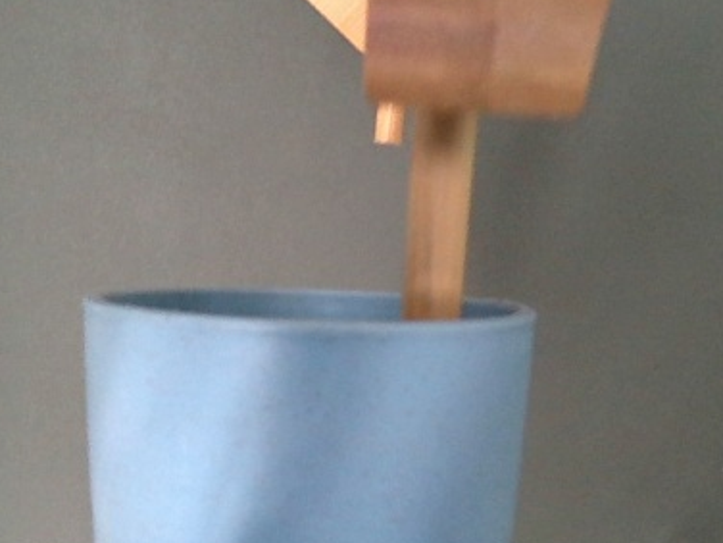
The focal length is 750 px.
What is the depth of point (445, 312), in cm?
12.4
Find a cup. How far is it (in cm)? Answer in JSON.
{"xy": [306, 455], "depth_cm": 9.8}
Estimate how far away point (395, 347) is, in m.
0.096
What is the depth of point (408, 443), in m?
0.100
